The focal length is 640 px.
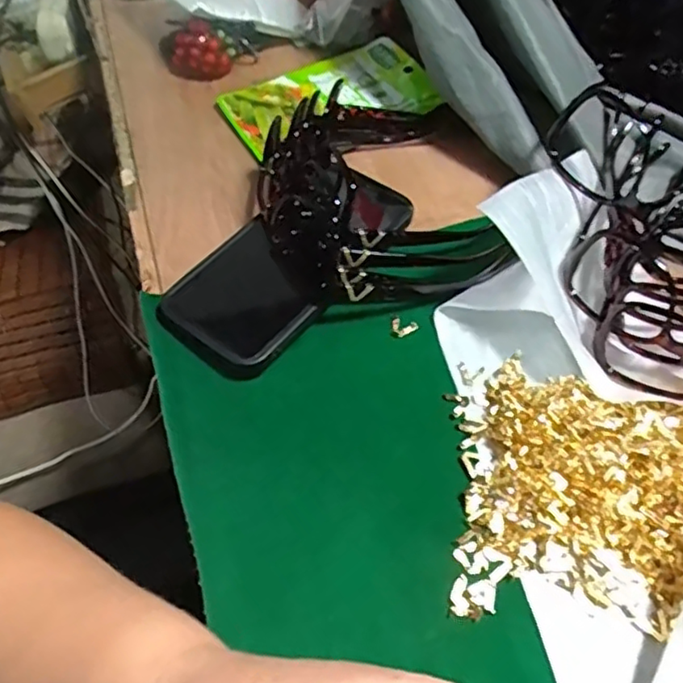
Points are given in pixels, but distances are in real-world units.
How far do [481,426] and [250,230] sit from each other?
0.188m

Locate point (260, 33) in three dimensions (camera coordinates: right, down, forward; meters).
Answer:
(-0.066, -0.252, 0.524)

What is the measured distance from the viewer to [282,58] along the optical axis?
0.549 meters

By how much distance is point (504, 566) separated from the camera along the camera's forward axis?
0.312m

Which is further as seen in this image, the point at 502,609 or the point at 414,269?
the point at 414,269

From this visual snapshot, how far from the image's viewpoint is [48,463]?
911 mm

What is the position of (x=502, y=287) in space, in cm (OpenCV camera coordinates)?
(9.9, -3.3, 39.3)

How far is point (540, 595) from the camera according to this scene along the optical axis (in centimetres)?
30.7

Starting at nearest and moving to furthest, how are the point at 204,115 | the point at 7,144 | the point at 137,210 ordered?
1. the point at 137,210
2. the point at 204,115
3. the point at 7,144

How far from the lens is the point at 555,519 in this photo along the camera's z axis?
0.319m

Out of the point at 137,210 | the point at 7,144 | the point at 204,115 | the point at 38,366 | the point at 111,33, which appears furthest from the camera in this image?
the point at 7,144

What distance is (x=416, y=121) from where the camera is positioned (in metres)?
0.486

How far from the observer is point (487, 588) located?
0.308 meters

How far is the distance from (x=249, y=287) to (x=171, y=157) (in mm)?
153

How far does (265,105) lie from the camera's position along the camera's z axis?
0.495 meters

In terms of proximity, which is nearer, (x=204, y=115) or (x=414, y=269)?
(x=414, y=269)

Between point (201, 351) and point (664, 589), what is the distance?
0.268 metres

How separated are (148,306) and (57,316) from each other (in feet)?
1.781

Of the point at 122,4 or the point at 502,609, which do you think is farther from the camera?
the point at 122,4

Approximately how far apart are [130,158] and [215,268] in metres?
0.141

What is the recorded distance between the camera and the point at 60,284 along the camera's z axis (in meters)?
0.860

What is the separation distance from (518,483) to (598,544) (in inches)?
1.83

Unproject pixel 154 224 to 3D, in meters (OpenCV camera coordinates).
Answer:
(-0.129, -0.081, 0.443)
